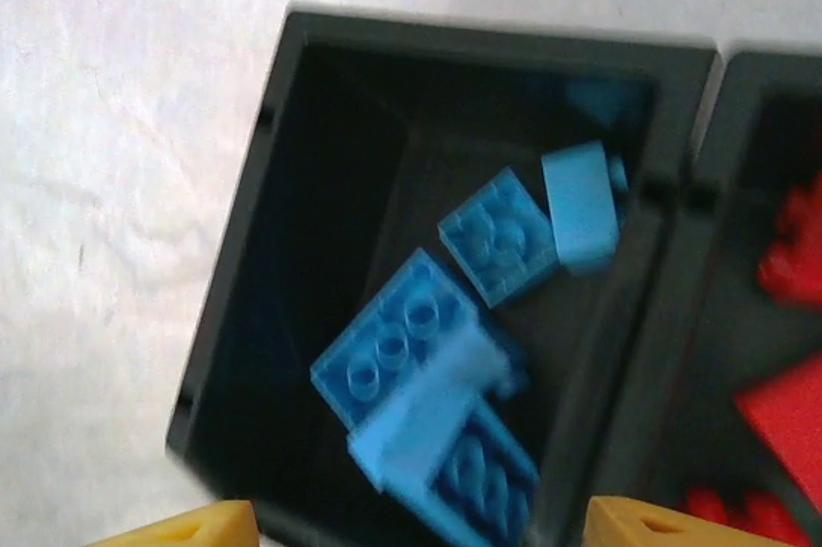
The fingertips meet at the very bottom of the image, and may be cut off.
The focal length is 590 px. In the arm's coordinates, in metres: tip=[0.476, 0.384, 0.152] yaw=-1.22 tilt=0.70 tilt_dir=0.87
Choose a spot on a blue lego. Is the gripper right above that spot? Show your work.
Blue lego: pixel (498, 235)
Spot straight below the gripper: (539, 462)
Error right in the picture ≈ -0.013 m
Error up in the picture ≈ 0.075 m
Picture right, in the arm's axes = (cos(yaw), sin(yaw)) = (cos(-1.22), sin(-1.22)) = (0.344, -0.939)
Picture up, in the arm's axes = (-sin(yaw), cos(yaw)) = (0.939, 0.344)
Move = error right × picture right + error up × picture up = -0.013 × (0.344, -0.939) + 0.075 × (0.939, 0.344) = (0.066, 0.038) m
Goal = tip + move = (0.476, 0.384) + (0.066, 0.038) = (0.542, 0.422) m
Distance to move = √(0.066² + 0.038²) = 0.076 m
Lined up (within 0.02 m)? 0.076 ≥ 0.02, so no
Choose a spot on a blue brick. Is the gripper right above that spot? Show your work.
Blue brick: pixel (421, 306)
Spot straight below the gripper: (539, 462)
Error right in the picture ≈ -0.042 m
Error up in the picture ≈ 0.052 m
Picture right, in the arm's axes = (cos(yaw), sin(yaw)) = (cos(-1.22), sin(-1.22)) = (0.344, -0.939)
Picture up, in the arm's axes = (-sin(yaw), cos(yaw)) = (0.939, 0.344)
Move = error right × picture right + error up × picture up = -0.042 × (0.344, -0.939) + 0.052 × (0.939, 0.344) = (0.034, 0.057) m
Goal = tip + move = (0.476, 0.384) + (0.034, 0.057) = (0.510, 0.441) m
Distance to move = √(0.034² + 0.057²) = 0.066 m
Lined up (within 0.02 m)? 0.066 ≥ 0.02, so no
